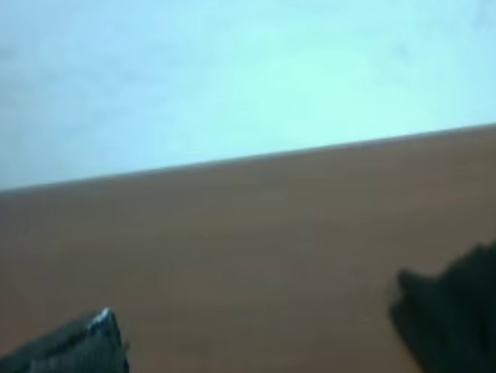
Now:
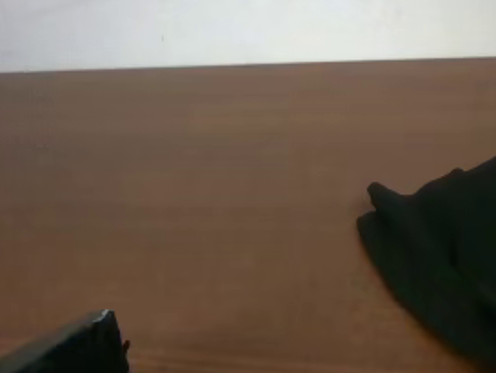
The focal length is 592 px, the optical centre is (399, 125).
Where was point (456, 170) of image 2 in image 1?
[478, 245]
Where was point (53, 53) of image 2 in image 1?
[90, 162]
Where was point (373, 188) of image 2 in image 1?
[401, 274]
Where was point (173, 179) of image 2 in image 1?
[214, 280]
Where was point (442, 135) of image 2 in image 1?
[462, 210]
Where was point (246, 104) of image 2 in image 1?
[274, 196]
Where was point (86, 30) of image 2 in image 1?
[119, 138]
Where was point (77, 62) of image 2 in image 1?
[113, 169]
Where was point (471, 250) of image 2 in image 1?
out of view
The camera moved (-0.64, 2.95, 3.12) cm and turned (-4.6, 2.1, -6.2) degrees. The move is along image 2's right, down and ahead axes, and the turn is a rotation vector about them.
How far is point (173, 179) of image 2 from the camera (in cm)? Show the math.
In image 1: (214, 280)
Lens distortion: small
Corrected for the turn = (214, 280) rotated by (4.6, -2.1, 6.2) degrees = (180, 210)
Shift in y = 210 - 179 = 31 px
Pixels from centre = 210 - 125 = 85 px
Depth = (focal length · move down - pixels from centre · move ahead) / shift = (592 · 2.95 - 85 · 3.12) / 31 = (1746.4 - 265.2) / 31 = 1481.2 / 31 = 47.8 cm
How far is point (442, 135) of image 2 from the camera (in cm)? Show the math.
In image 1: (462, 210)
Lens distortion: small
Corrected for the turn = (462, 210) rotated by (4.6, -2.1, 6.2) degrees = (433, 167)
Shift in y = 167 - 135 = 32 px
Pixels from centre = 167 - 125 = 42 px
Depth = (focal length · move down - pixels from centre · move ahead) / shift = (592 · 2.95 - 42 · 3.12) / 32 = (1746.4 - 131.04) / 32 = 1615.36 / 32 = 50.5 cm
